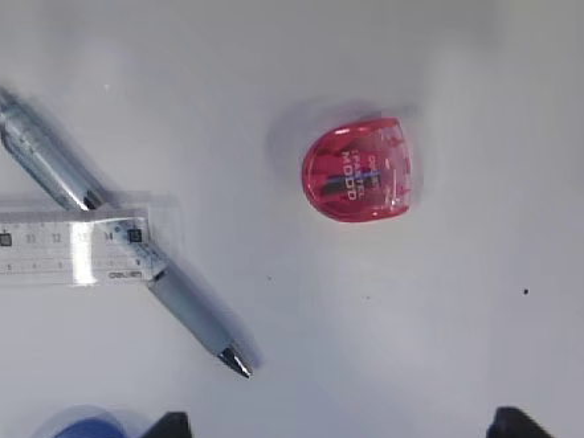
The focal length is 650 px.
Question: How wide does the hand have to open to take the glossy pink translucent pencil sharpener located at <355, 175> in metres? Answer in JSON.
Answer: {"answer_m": 0.041}

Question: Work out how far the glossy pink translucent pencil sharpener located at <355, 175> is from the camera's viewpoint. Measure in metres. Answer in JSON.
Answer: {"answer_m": 0.239}

